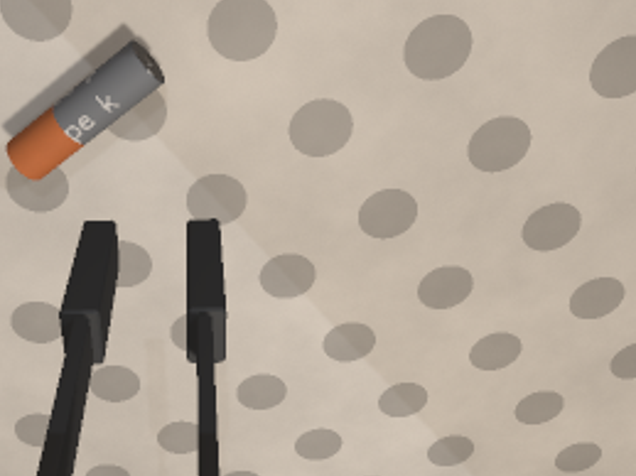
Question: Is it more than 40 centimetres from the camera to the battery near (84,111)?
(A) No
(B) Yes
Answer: A

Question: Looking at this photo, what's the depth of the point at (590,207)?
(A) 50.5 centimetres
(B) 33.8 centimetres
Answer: B

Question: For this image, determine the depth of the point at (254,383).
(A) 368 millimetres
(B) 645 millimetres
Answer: A

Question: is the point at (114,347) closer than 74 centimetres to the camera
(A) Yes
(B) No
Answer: A

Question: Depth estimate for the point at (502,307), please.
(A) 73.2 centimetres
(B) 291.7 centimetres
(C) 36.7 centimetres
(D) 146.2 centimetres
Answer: C

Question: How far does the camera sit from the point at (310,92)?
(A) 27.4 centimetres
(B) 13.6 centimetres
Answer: A

